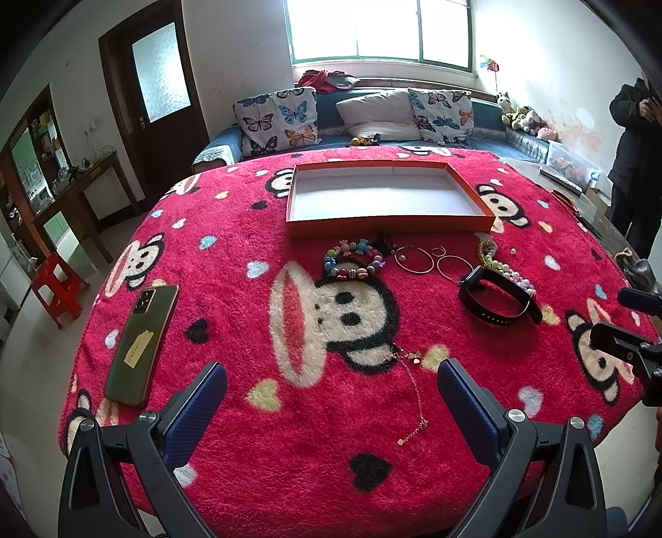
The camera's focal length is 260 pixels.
Prompt: Would the spot at pixel <297, 434> be farther from the viewpoint than the spot at pixel <155, 325>?
Response: No.

Prompt: What's the distance from my viewpoint to the spot at pixel <239, 80>?
Response: 54.5 inches.

Prompt: For this image, is the camera closer to the spot at pixel <526, 340> or not, when compared with the spot at pixel <248, 106>?
Response: Yes.

Prompt: Compared with the spot at pixel <355, 505>, is the spot at pixel <470, 117> closer to the camera?
Response: No.

Prompt: Distance of the spot at pixel <355, 505> relative to the spot at pixel <248, 106>?
Response: 79.0 inches.

Prompt: distance from the spot at pixel <526, 340> to the spot at pixel <297, 434>?
Response: 9.4 inches.

